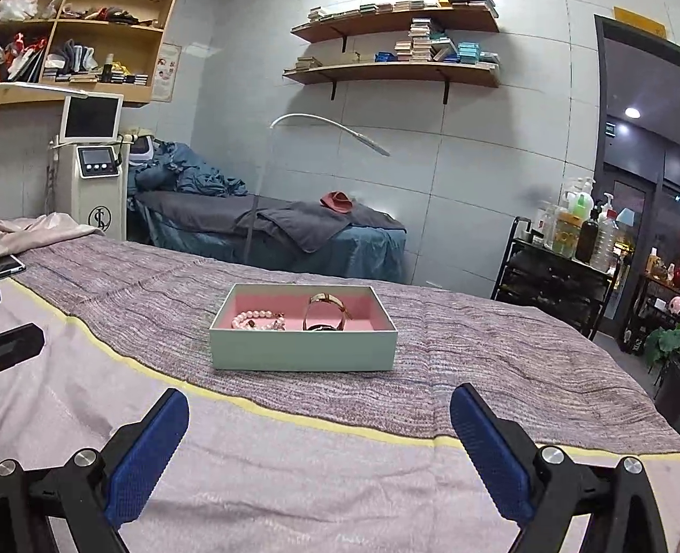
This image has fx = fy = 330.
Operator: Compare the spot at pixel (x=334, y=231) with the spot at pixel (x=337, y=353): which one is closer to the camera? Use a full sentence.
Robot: Between the spot at pixel (x=334, y=231) and the spot at pixel (x=337, y=353), the one closer to the camera is the spot at pixel (x=337, y=353).
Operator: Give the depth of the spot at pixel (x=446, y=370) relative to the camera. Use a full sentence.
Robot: The distance from the camera to the spot at pixel (x=446, y=370) is 35.8 cm.
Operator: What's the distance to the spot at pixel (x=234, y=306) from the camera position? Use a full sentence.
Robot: The depth of the spot at pixel (x=234, y=306) is 44.6 cm.
